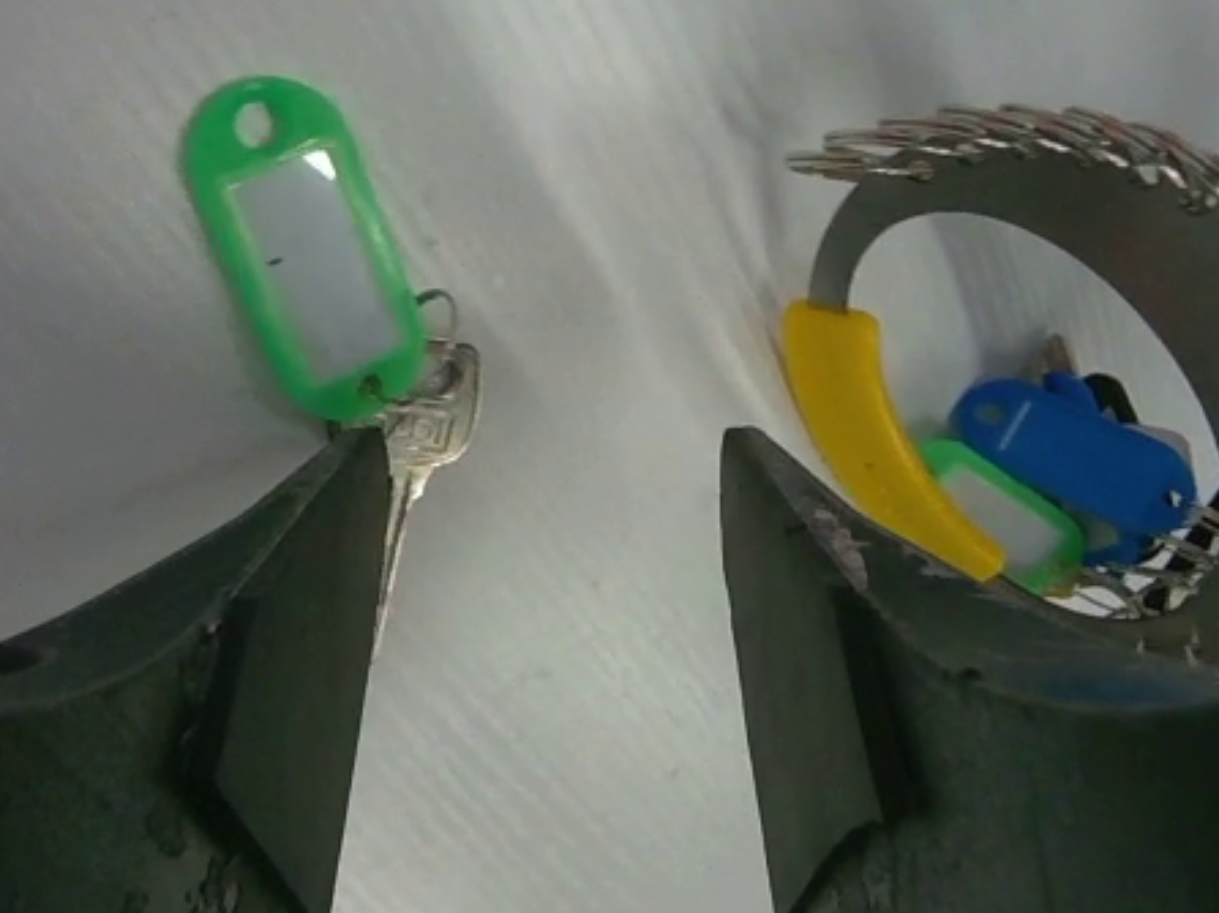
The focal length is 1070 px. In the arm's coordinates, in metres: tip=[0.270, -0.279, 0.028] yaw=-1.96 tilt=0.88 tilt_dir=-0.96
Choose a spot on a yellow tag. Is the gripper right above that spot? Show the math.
Yellow tag: pixel (854, 426)
Where the gripper would land: (477, 413)
Error right in the image ≈ 0.074 m
Error up in the image ≈ -0.012 m
Image right, in the arm's axes = (cos(yaw), sin(yaw)) = (cos(-1.96), sin(-1.96)) = (-0.379, -0.925)
Image up, in the arm's axes = (-sin(yaw), cos(yaw)) = (0.925, -0.379)
Move = error right * image right + error up * image up = 0.074 * (-0.379, -0.925) + (-0.012) * (0.925, -0.379) = (-0.039, -0.064) m
Goal = tip + move = (0.270, -0.279) + (-0.039, -0.064) = (0.231, -0.343) m
Distance to move = sqrt((-0.039)^2 + (-0.064)^2) = 0.075 m
Lined up (within 0.02 m)? 0.075 >= 0.02, so no
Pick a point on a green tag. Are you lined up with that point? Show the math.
Green tag: pixel (279, 181)
Where the gripper would land: (477, 413)
Error right in the image ≈ -0.030 m
Error up in the image ≈ 0.037 m
Image right, in the arm's axes = (cos(yaw), sin(yaw)) = (cos(-1.96), sin(-1.96)) = (-0.379, -0.925)
Image up, in the arm's axes = (-sin(yaw), cos(yaw)) = (0.925, -0.379)
Move = error right * image right + error up * image up = -0.030 * (-0.379, -0.925) + 0.037 * (0.925, -0.379) = (0.046, 0.014) m
Goal = tip + move = (0.270, -0.279) + (0.046, 0.014) = (0.316, -0.265) m
Distance to move = sqrt(0.046^2 + 0.014^2) = 0.048 m
Lined up (within 0.02 m)? 0.048 >= 0.02, so no
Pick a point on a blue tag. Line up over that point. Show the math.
Blue tag: pixel (1073, 453)
Where the gripper would land: (477, 413)
Error right in the image ≈ 0.131 m
Error up in the image ≈ -0.025 m
Image right, in the arm's axes = (cos(yaw), sin(yaw)) = (cos(-1.96), sin(-1.96)) = (-0.379, -0.925)
Image up, in the arm's axes = (-sin(yaw), cos(yaw)) = (0.925, -0.379)
Move = error right * image right + error up * image up = 0.131 * (-0.379, -0.925) + (-0.025) * (0.925, -0.379) = (-0.073, -0.112) m
Goal = tip + move = (0.270, -0.279) + (-0.073, -0.112) = (0.197, -0.391) m
Distance to move = sqrt((-0.073)^2 + (-0.112)^2) = 0.134 m
Lined up before the move (within 0.02 m)? 0.134 >= 0.02, so no
